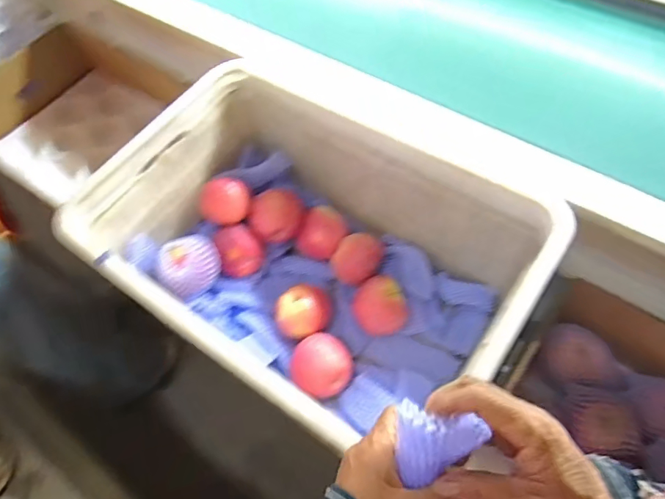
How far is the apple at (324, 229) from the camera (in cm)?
77.1
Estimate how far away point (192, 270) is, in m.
0.639
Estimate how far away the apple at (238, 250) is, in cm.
71.7
